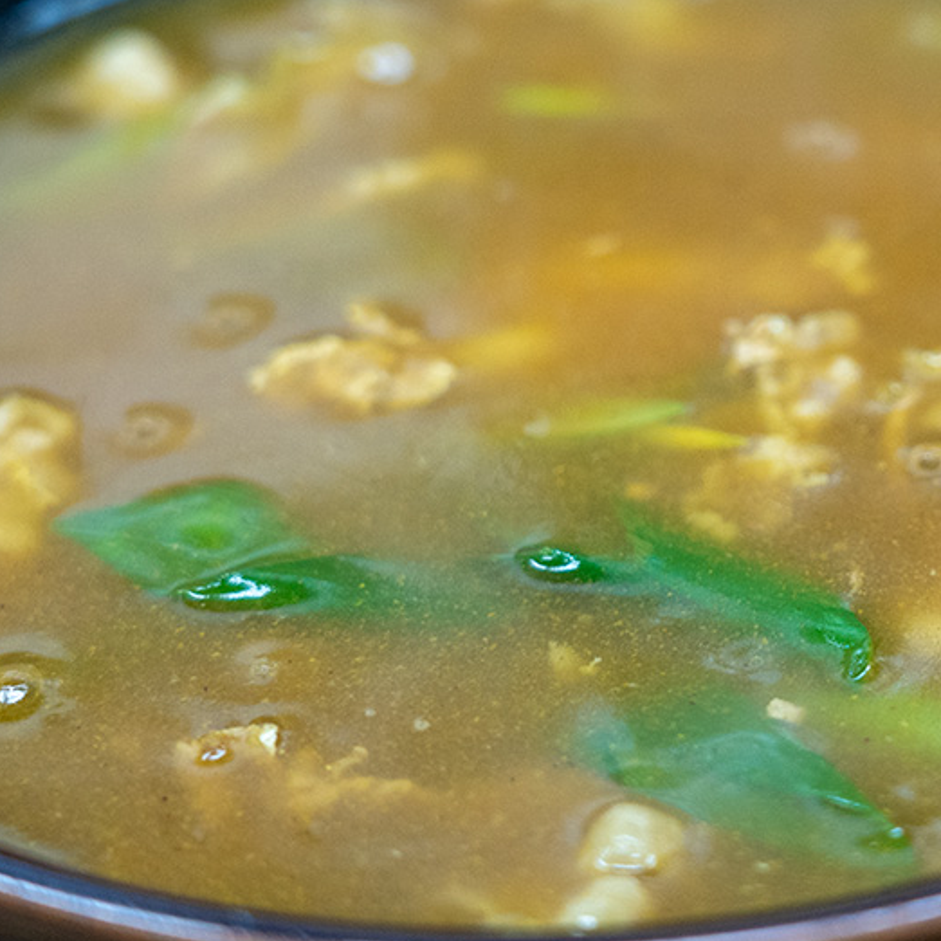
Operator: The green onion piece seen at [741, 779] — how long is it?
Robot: 1.2 inches
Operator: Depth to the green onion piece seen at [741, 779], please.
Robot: 12.3 inches
